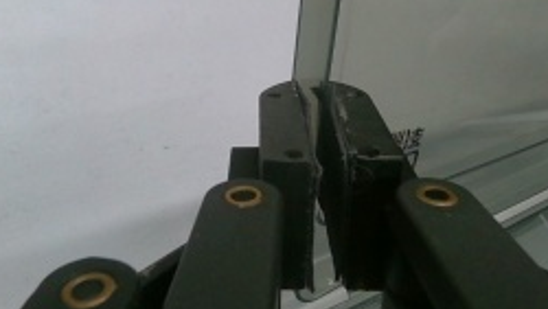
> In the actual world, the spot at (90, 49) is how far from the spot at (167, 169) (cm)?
6.3
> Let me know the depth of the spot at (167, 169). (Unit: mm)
175
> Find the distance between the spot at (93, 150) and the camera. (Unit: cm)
16.9
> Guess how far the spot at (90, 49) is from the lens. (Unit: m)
0.191
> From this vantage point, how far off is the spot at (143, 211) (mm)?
164
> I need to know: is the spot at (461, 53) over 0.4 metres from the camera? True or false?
false
